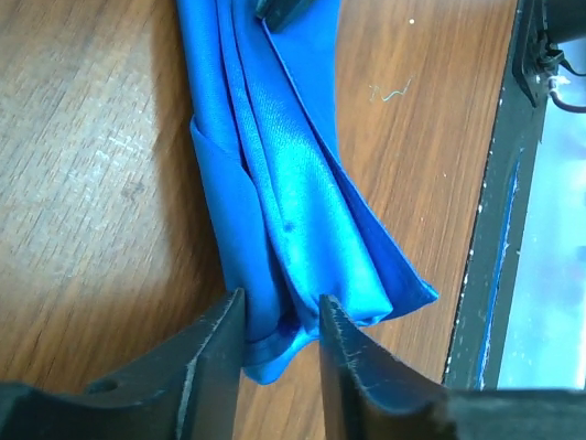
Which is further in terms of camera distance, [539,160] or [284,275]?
[539,160]

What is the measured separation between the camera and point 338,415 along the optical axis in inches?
2.88

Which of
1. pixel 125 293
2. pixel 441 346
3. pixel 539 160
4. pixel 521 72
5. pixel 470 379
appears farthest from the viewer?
pixel 539 160

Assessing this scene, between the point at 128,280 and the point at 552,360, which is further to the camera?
the point at 552,360

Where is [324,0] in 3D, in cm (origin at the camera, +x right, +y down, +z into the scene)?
(1.4, -9.9, 19.6)

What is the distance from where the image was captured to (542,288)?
0.520 metres

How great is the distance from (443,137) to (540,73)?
0.238 m

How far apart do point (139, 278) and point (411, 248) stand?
0.630 feet

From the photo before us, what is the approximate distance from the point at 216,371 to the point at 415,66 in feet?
0.846

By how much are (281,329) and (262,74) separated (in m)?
0.099

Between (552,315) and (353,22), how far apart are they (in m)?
0.509

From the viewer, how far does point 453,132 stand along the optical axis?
33.3 centimetres

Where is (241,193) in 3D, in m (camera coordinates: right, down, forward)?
(-0.018, -0.009, 0.156)

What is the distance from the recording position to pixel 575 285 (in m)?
0.664

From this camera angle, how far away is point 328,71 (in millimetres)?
198

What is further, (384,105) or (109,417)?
(384,105)

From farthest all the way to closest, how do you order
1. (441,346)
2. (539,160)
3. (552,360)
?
(552,360)
(539,160)
(441,346)

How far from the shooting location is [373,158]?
0.253 m

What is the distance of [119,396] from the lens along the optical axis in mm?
64

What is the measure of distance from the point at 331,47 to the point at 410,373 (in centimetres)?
16.2

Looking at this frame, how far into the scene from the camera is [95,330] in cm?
13.8

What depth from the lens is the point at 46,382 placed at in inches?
5.05

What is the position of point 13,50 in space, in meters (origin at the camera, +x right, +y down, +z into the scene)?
(-0.078, -0.047, 0.122)
